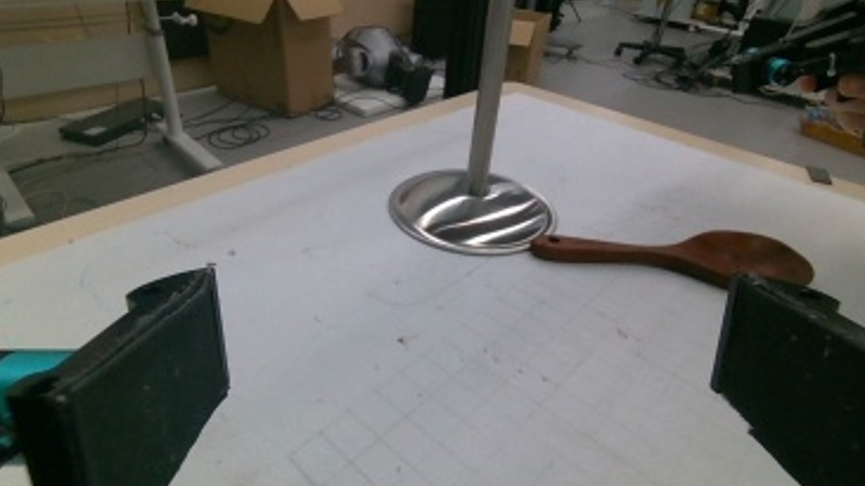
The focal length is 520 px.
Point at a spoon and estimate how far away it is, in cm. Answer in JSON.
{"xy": [683, 257], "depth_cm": 40.0}
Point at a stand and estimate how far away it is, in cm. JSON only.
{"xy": [472, 212], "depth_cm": 45.1}
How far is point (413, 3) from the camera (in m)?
3.243
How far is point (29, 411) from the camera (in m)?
0.051
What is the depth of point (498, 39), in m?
0.378
